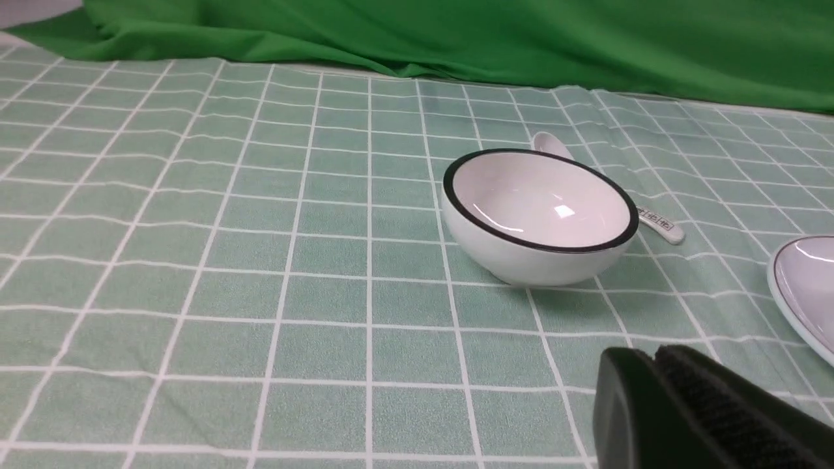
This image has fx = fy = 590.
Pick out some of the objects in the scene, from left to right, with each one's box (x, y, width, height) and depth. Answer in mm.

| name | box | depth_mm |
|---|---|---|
| green cloth | [9, 0, 825, 113] | 648 |
| white bowl | [441, 149, 198, 138] | 377 |
| white spoon | [531, 132, 154, 113] | 463 |
| white bowl | [768, 236, 66, 130] | 377 |

